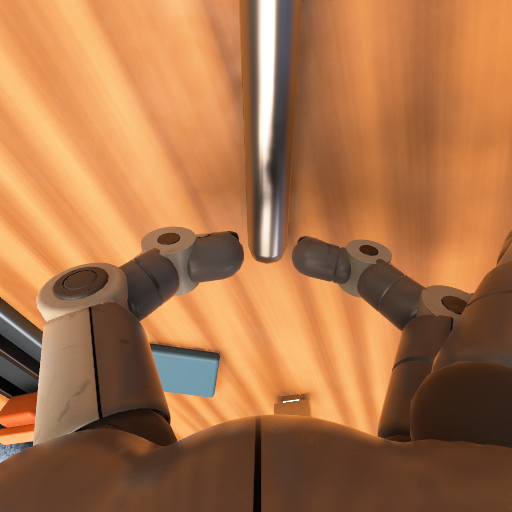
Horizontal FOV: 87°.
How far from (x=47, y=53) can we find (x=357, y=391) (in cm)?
40.3

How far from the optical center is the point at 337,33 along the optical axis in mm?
134

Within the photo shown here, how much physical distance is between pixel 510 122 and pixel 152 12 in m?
0.20

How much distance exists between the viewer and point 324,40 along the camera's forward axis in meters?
0.14

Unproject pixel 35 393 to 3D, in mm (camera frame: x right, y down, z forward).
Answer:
(-252, 157, 305)

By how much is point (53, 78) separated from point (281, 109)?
0.13m

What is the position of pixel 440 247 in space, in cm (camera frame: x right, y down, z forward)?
(14.0, -0.6, 20.3)

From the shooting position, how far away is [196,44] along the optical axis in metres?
0.14

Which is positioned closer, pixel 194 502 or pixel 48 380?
pixel 194 502

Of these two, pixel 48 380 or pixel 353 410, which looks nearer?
pixel 48 380

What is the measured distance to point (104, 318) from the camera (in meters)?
0.08

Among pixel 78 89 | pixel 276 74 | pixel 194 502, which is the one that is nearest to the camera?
pixel 194 502

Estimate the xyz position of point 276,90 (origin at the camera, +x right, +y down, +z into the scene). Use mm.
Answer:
(10, -78, 126)

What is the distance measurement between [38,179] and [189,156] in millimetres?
110

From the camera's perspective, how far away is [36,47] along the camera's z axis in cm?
14.3

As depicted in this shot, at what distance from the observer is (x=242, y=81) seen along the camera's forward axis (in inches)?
5.26

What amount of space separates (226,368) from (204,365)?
33mm

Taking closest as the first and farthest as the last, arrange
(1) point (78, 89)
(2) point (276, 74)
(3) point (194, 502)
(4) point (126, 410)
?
(3) point (194, 502) → (4) point (126, 410) → (2) point (276, 74) → (1) point (78, 89)

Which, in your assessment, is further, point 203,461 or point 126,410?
point 126,410

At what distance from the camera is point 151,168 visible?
0.18 metres

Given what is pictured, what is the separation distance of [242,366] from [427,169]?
25.8 centimetres

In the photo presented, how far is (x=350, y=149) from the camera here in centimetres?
16.5

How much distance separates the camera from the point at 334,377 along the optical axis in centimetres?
30.9
